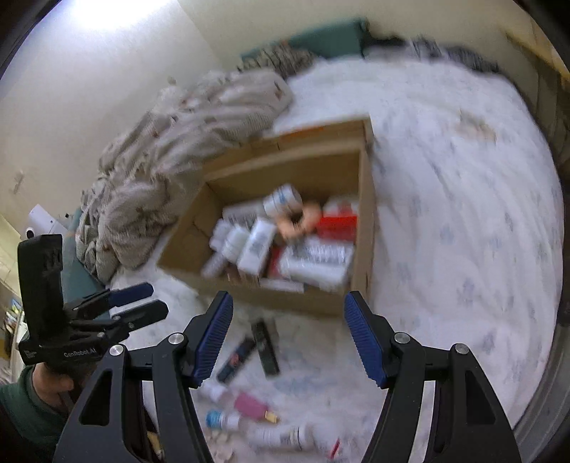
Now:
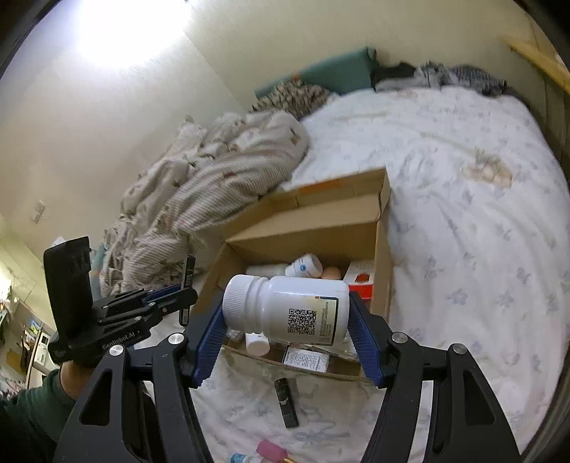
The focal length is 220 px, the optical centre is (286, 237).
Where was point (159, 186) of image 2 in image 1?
[138, 137]
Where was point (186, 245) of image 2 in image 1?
[163, 191]
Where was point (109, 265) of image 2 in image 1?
[85, 223]
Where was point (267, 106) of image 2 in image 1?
[252, 68]
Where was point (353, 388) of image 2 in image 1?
[338, 325]
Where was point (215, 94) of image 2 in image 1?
[200, 57]
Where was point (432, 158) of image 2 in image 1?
[417, 116]
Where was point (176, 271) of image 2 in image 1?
[152, 220]
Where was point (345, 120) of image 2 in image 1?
[330, 81]
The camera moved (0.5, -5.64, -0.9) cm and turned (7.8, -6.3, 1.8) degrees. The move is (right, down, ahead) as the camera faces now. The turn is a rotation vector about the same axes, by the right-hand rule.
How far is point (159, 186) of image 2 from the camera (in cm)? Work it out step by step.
Same point in image 1: (138, 137)
Lens distortion: too large to triangulate
Depth ≈ 63.2 cm
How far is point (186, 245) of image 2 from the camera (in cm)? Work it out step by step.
Same point in image 1: (163, 191)
Lens distortion: too large to triangulate
Depth ≈ 51.5 cm
